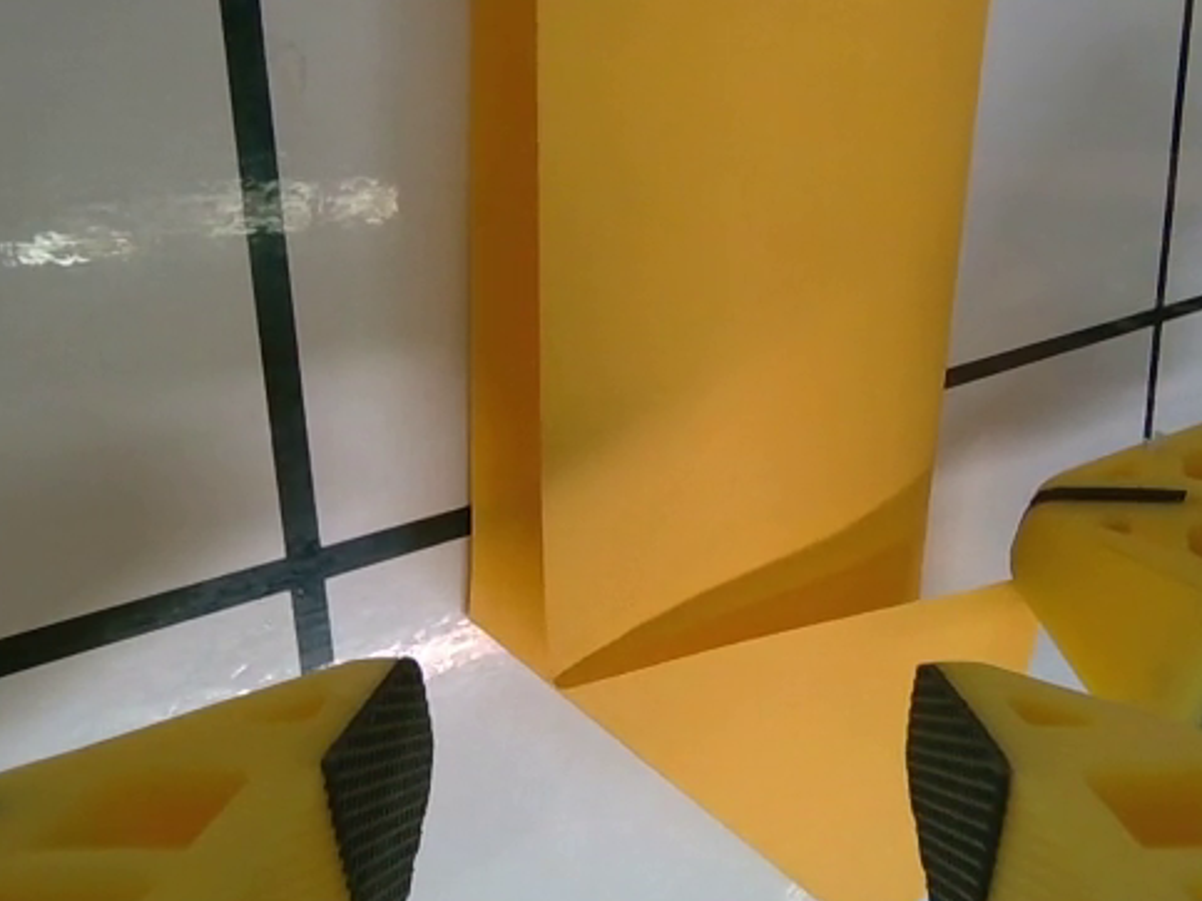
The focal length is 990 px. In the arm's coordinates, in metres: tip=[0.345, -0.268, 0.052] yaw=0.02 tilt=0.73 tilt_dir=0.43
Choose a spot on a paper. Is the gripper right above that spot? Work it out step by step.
Paper: at (727, 68)
Going straight down, the gripper lands at: (460, 566)
Error right in the image ≈ 0.039 m
Error up in the image ≈ 0.062 m
Image right, in the arm's axes = (cos(yaw), sin(yaw)) = (cos(0.02), sin(0.02)) = (1.000, 0.020)
Image up, in the arm's axes = (-sin(yaw), cos(yaw)) = (-0.020, 1.000)
Move = error right × image right + error up × image up = 0.039 × (1.000, 0.020) + 0.062 × (-0.020, 1.000) = (0.038, 0.063) m
Target = tip + move = (0.345, -0.268) + (0.038, 0.063) = (0.383, -0.205) m
Length of the move = √(0.038² + 0.063²) = 0.074 m
Lined up (within 0.02 m)? 0.074 ≥ 0.02, so no
